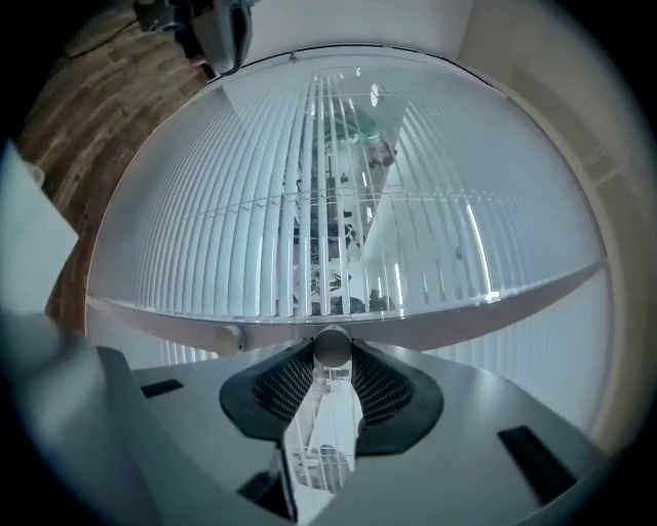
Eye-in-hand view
Input: i need the depth for the spot at x=441, y=236
Output: The depth is 151 millimeters.
Input: Which one is more distant from the lens: the spot at x=227, y=269 or the small round knob near x=331, y=347?
Output: The spot at x=227, y=269 is the farther one.
Input: Distance of the spot at x=350, y=122 relative to the small round knob near x=331, y=347?
Output: I'd say 335 millimeters.
Input: Which is at less depth: the spot at x=248, y=209 or the spot at x=223, y=172?
Output: That's the spot at x=248, y=209.
Input: How far is the spot at x=227, y=269 to the spot at x=278, y=137?
Output: Close to 233 millimeters.
Input: Camera distance of the spot at x=350, y=122?
Output: It's about 221 millimeters away.
